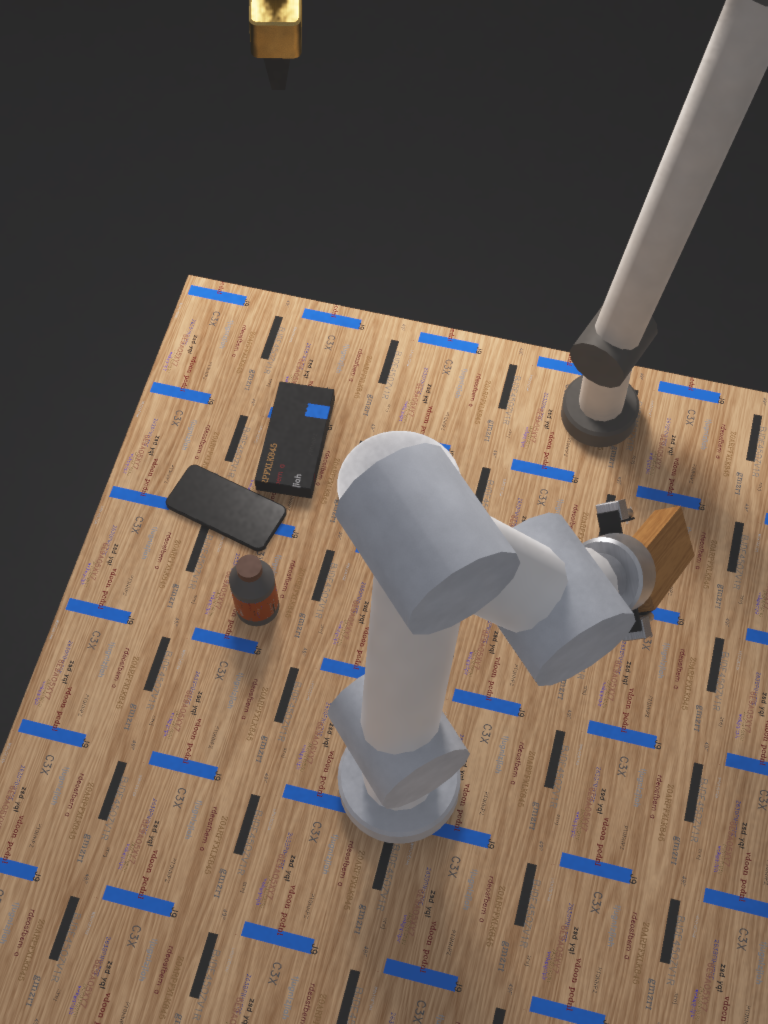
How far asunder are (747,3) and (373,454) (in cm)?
83.2

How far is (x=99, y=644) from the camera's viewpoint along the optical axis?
187.9 centimetres

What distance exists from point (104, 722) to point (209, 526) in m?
0.282

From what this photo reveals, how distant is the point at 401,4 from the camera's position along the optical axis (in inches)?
132.28

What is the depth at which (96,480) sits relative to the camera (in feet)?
9.227

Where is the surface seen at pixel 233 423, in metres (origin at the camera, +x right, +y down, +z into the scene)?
(-0.198, -0.117, 2.024)

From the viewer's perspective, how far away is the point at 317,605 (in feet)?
6.230

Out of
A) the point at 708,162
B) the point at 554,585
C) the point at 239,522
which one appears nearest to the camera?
the point at 554,585

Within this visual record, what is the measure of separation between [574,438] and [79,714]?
0.718 metres

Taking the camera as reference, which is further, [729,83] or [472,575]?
[729,83]

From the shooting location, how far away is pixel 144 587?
1914 mm

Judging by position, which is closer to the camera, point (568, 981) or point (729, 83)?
point (729, 83)

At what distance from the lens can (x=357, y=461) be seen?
198.0 cm

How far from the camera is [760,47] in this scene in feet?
4.423

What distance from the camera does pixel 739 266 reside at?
3.015m

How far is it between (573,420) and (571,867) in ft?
1.880

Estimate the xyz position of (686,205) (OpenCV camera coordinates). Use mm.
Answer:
(308, -312, 1561)
